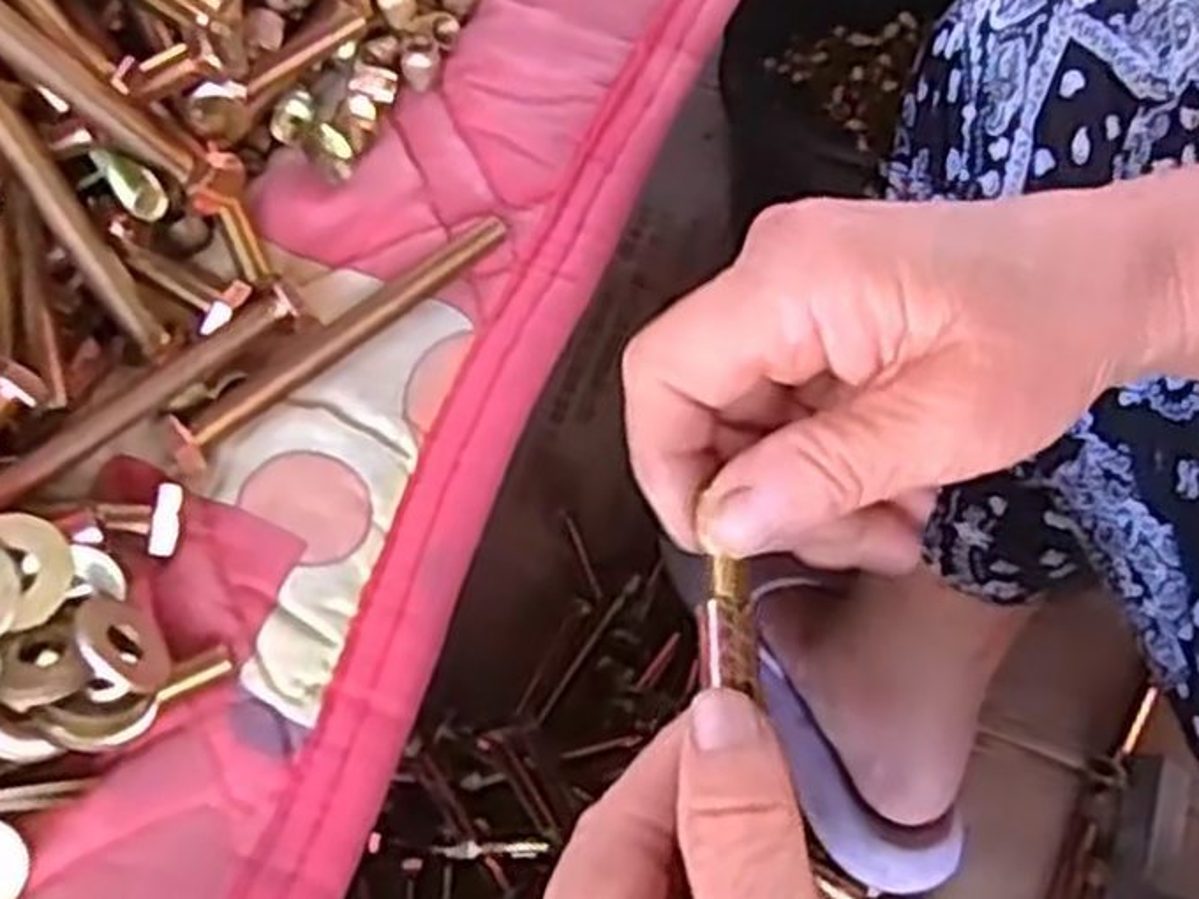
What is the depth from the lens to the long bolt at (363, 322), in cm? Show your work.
Opposite edges: (187, 441), (499, 224)
Real size across the line of sight ≈ 9.9 cm
Apparent size = √((499 − 187)² + (441 − 224)²) = 380 px
Focal length ≈ 1270 px
Distance = focal length × real size ÷ apparent size = 1270 × 9.9 ÷ 380 = 33.1 cm
